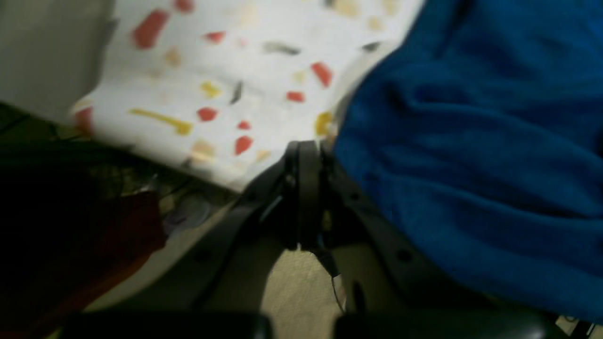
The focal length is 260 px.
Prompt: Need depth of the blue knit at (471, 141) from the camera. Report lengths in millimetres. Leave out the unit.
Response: 130

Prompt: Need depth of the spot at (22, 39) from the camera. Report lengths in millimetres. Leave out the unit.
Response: 135

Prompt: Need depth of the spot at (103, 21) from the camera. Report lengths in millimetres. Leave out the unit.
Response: 133

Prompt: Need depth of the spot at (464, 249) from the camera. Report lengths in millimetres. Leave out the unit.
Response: 134

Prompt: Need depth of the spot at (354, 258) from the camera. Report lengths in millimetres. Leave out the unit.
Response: 81

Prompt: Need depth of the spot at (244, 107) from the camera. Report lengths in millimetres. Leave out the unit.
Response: 134

